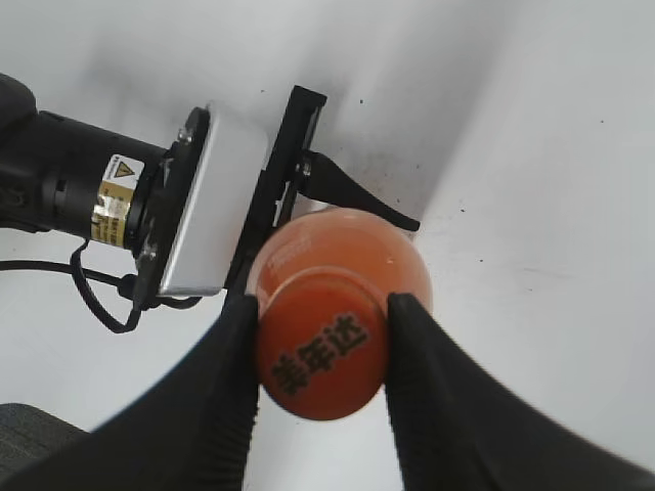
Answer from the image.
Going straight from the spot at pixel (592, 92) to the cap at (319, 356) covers 27.6 cm.
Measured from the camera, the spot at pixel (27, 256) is 38.1 cm away.
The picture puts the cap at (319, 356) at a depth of 10.7 cm.
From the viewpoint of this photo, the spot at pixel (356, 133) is 33.1 cm away.
